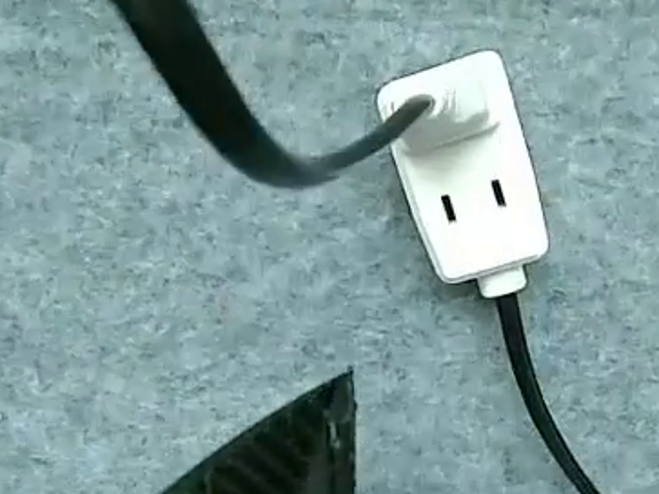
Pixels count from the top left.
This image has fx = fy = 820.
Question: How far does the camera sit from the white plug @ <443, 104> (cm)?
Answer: 17.1 cm.

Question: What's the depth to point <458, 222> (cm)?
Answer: 19.2 cm.

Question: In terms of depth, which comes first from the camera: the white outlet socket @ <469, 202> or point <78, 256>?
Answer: The white outlet socket @ <469, 202>.

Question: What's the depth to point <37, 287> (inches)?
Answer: 8.8 in.

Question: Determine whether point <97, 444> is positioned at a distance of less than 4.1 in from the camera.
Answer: No.

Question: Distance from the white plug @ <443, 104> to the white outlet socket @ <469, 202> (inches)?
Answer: 1.1 in.

